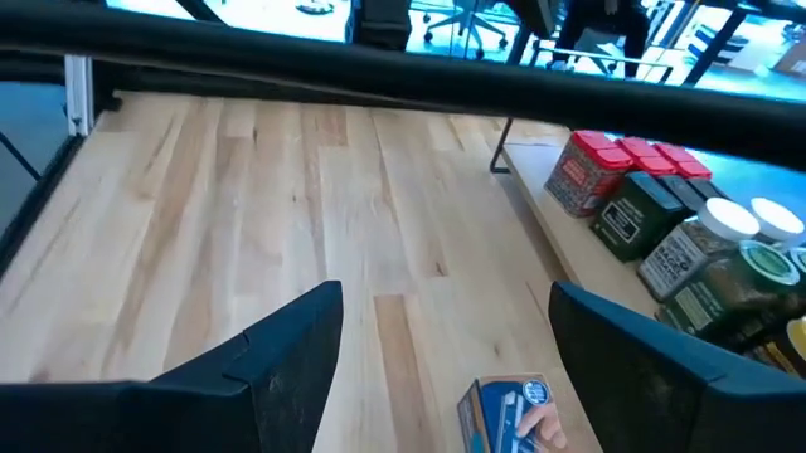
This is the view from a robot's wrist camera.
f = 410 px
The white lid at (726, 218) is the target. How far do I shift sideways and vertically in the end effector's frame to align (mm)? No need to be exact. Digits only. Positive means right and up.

+263, -59

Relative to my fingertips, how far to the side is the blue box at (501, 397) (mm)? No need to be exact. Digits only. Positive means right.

+56

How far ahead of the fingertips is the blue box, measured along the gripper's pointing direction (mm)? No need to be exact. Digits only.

140

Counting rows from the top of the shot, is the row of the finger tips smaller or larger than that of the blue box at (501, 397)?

smaller

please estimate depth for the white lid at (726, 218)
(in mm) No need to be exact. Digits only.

350

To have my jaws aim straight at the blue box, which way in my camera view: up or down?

down

